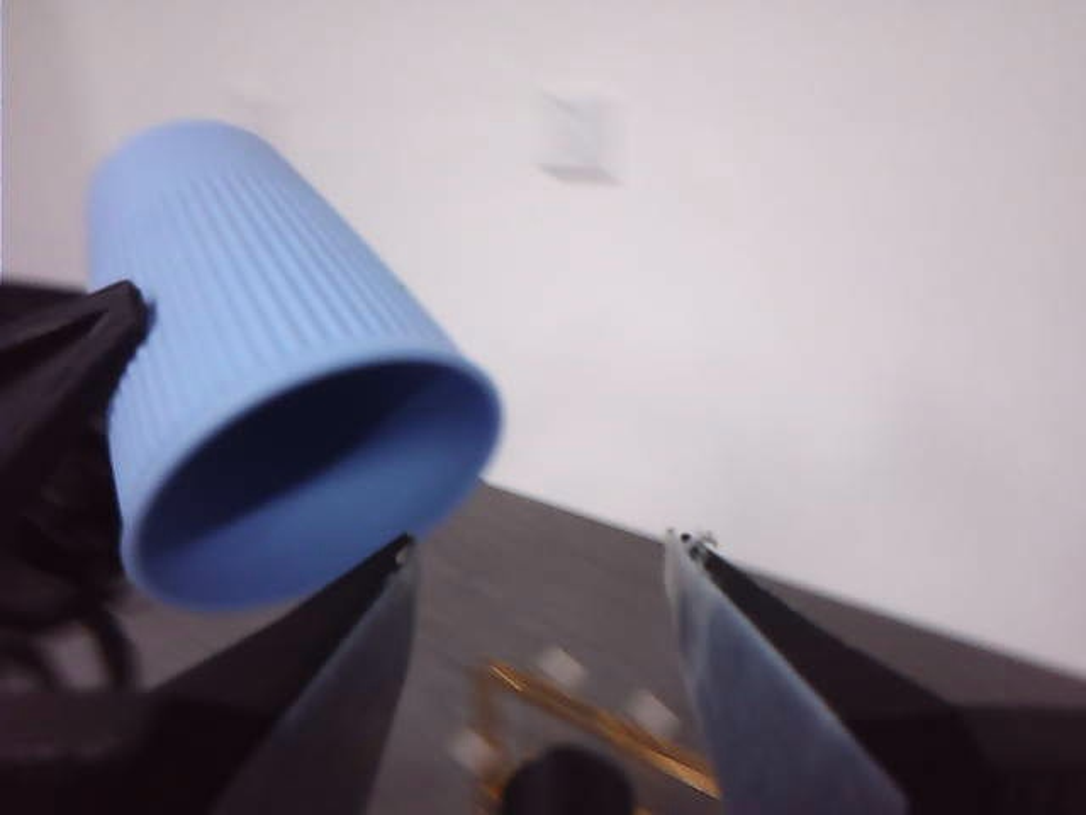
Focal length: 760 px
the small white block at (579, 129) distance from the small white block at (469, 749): 61.2 centimeters
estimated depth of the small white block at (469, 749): 65.1 centimeters
